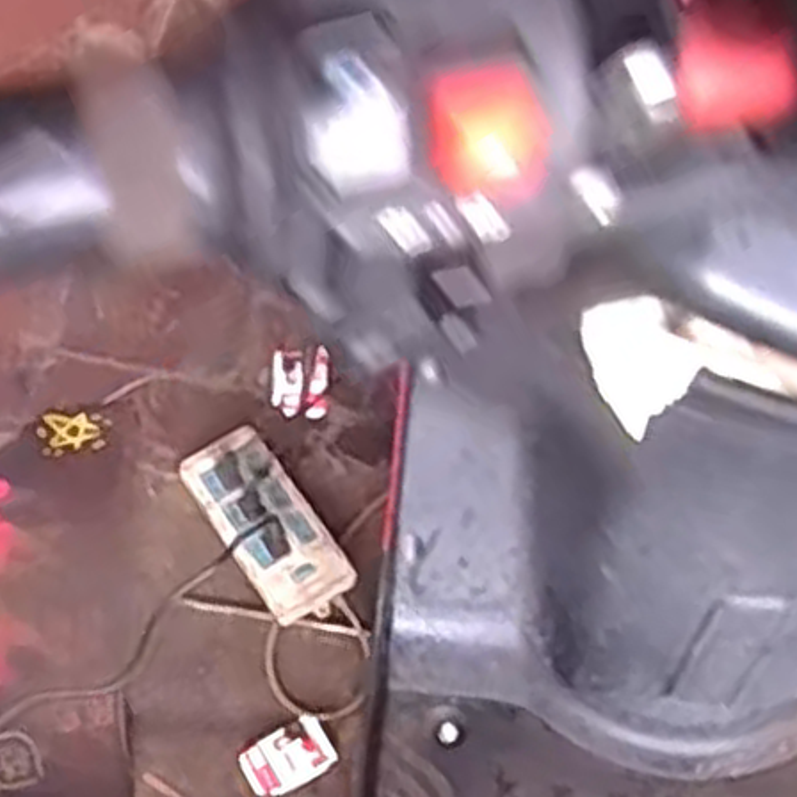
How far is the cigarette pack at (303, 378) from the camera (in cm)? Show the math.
Edge pixels: (314, 345), (314, 421)
Physical size ≈ 7.6 cm
Size in pixels = 421 − 345 = 76 px
Focal length ≈ 1250 px
Distance from the camera = focal length × physical size ÷ size in pixels = 1250 × 7.6 ÷ 76 = 125.0 cm
